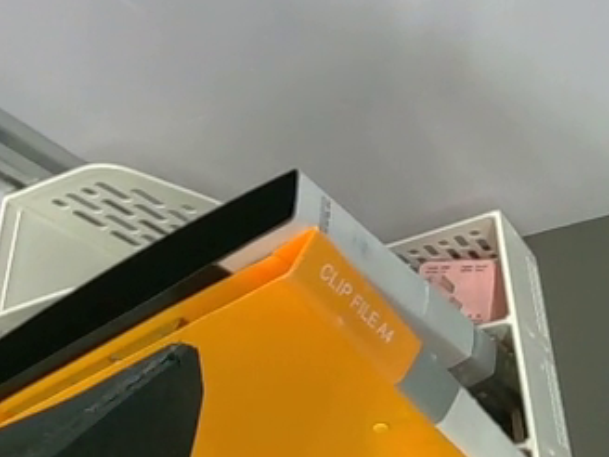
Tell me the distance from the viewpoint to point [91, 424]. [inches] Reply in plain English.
The camera is 4.1 in from point [91, 424].
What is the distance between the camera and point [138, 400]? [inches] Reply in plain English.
It's 4.8 in away.
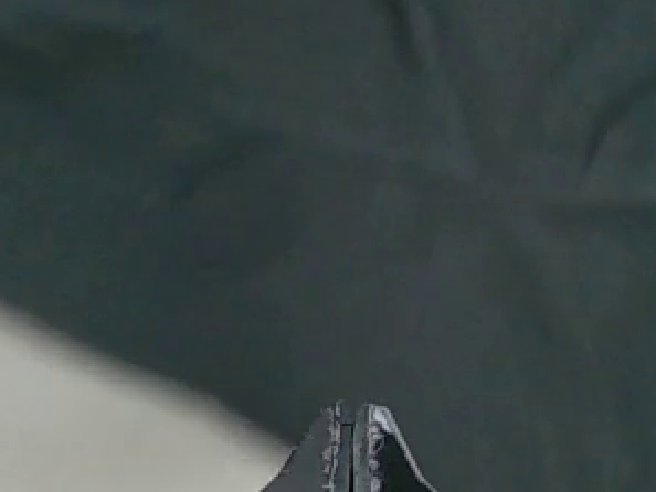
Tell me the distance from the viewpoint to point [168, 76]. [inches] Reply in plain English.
The camera is 8.9 in from point [168, 76].
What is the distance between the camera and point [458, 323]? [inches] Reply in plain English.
It's 8.6 in away.
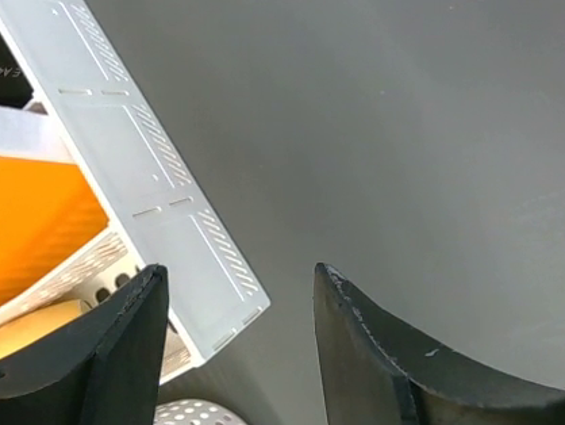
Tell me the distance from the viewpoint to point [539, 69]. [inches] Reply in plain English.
The camera is 10.5 in from point [539, 69].
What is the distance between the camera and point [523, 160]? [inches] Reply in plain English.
It's 10.8 in away.
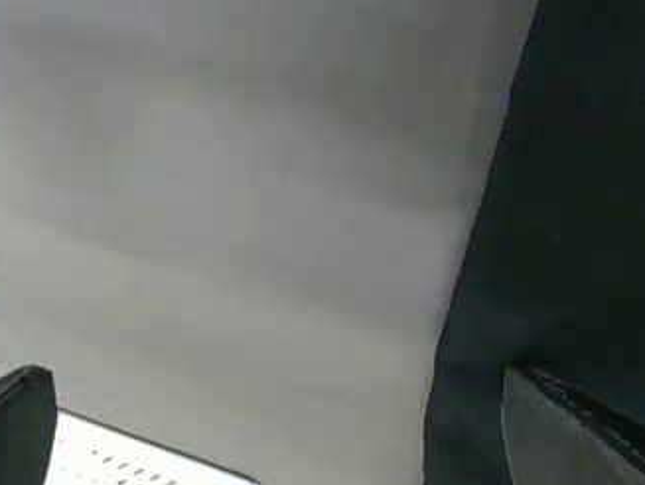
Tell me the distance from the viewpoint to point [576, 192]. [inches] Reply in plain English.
The camera is 4.4 in from point [576, 192].
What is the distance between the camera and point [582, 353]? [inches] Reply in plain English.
It's 5.4 in away.
